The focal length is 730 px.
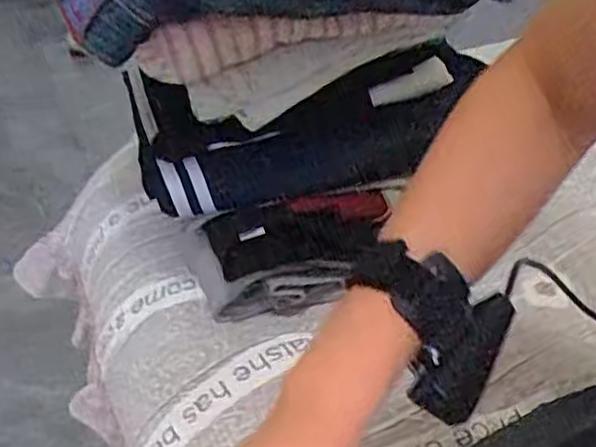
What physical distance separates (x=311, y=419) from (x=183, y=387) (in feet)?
0.881

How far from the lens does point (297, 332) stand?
600 millimetres

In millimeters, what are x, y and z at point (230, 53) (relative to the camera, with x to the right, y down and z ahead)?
(-49, -124, 533)

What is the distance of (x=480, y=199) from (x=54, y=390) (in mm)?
922

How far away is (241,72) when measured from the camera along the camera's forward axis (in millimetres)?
549

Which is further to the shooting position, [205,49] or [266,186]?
[266,186]

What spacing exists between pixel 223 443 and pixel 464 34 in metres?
0.422

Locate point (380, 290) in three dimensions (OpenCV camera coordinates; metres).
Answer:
(0.039, 0.032, 0.344)

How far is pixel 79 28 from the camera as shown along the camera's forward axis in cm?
52.7

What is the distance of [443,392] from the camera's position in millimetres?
366

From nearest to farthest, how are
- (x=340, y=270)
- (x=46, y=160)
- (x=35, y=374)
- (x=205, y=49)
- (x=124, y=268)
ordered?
(x=205, y=49) → (x=340, y=270) → (x=124, y=268) → (x=35, y=374) → (x=46, y=160)

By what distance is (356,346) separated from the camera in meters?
0.337

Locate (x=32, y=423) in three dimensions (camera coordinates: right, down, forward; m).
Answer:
(-0.388, 0.293, 1.083)

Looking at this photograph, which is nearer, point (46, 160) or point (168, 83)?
point (168, 83)

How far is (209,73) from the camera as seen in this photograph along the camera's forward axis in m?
0.539

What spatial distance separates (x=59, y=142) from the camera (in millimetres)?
1377

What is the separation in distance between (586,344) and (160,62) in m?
0.392

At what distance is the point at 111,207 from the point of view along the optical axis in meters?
0.747

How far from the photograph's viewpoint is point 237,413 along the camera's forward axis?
0.545 m

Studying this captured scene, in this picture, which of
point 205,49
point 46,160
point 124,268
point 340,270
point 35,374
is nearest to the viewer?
point 205,49

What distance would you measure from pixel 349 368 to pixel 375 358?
13 millimetres

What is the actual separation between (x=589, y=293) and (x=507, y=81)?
0.316 metres

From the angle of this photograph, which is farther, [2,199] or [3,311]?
[2,199]
